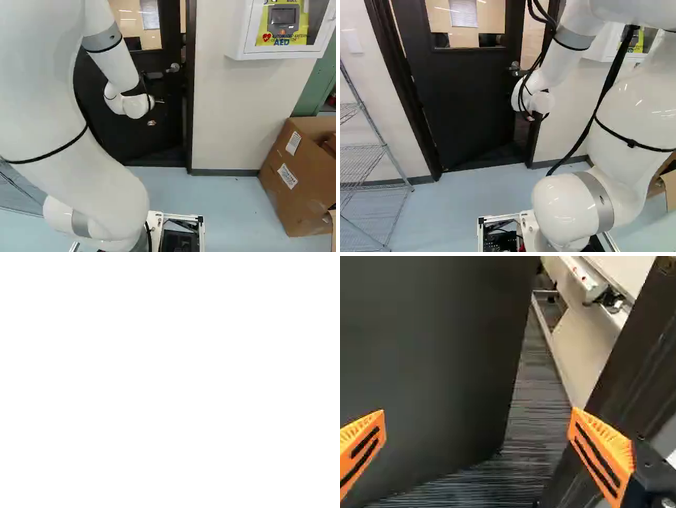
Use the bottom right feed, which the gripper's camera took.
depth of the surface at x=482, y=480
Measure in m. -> Approximately 1.089 m
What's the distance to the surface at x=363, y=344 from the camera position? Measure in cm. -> Approximately 50.6 cm
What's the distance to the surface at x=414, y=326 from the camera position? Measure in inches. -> Approximately 21.2 in
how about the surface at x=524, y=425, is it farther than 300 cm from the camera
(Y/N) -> N
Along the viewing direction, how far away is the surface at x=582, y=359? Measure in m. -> Approximately 1.420 m
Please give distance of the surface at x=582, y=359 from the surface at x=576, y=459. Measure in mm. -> Approximately 1014 mm
